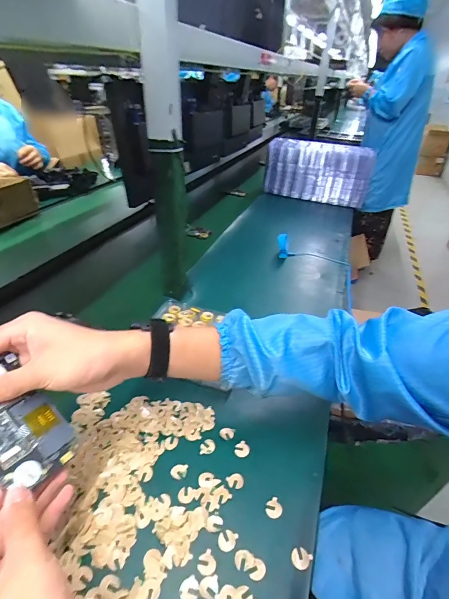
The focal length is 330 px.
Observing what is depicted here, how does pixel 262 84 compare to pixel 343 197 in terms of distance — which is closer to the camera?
pixel 343 197

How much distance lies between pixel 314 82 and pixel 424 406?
2.540 m

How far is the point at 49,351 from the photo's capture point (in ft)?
0.983

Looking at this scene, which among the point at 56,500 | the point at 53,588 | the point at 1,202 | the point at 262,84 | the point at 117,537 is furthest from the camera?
the point at 262,84

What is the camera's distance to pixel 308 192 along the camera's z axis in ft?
4.317

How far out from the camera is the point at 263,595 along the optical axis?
0.304m

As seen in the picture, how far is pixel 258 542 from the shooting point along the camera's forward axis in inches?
13.31

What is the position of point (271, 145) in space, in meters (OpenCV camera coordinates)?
(0.192, -0.626, 1.327)

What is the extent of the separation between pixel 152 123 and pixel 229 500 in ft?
1.698

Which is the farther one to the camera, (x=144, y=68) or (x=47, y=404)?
(x=144, y=68)

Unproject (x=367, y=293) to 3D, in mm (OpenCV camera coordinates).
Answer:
(1059, -48, 2410)

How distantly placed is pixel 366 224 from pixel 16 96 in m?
2.381

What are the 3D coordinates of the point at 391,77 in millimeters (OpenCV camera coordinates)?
(1105, -1467, 2151)

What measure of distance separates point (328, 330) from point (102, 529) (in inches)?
12.47

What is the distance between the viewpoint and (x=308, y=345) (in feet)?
1.191

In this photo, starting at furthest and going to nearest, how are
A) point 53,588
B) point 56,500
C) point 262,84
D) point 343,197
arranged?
1. point 262,84
2. point 343,197
3. point 56,500
4. point 53,588

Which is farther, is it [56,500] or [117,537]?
[117,537]

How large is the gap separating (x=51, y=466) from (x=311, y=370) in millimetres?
275

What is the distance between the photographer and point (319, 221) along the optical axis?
1.118m

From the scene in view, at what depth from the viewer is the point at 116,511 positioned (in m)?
0.349

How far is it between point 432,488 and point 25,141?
6.452 ft

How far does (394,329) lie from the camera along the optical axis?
341 millimetres

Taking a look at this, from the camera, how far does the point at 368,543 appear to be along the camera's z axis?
0.481 m
